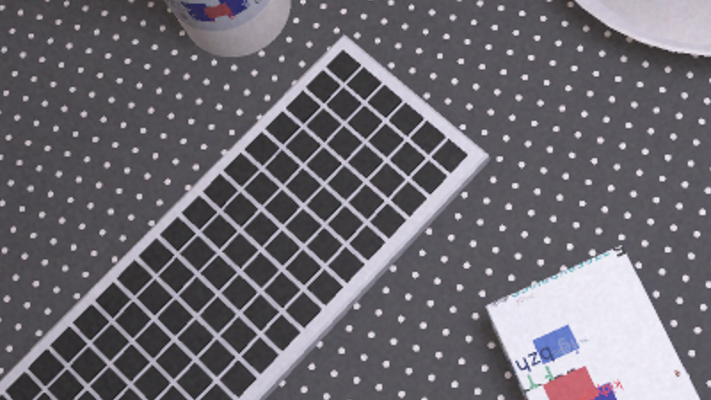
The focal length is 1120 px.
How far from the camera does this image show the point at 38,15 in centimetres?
80.8

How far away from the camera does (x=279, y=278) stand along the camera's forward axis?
2.307ft

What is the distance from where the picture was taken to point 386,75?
736 mm

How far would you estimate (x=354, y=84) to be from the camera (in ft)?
2.408

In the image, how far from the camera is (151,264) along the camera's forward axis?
0.720 metres

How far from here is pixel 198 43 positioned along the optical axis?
30.39 inches

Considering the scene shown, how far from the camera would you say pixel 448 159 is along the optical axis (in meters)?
0.708
